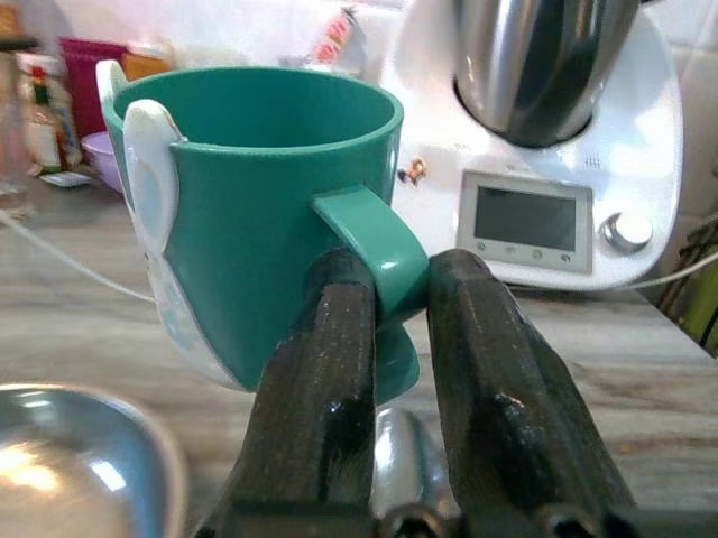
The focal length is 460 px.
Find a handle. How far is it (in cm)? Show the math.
Position in the image: (373, 230)
Endpoints: (345, 189), (416, 311)
Apparent span = sqrt((416 - 345)^2 + (311 - 189)^2) = 141 px
True span: about 3.3 cm
Depth = focal length * true span / apparent span = 460 * 3.3 / 141 = 10.8 cm
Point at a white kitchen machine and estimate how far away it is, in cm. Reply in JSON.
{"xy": [542, 148], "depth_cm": 45.5}
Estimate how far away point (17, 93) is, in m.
0.420
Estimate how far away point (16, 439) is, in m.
0.198
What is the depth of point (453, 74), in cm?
49.4
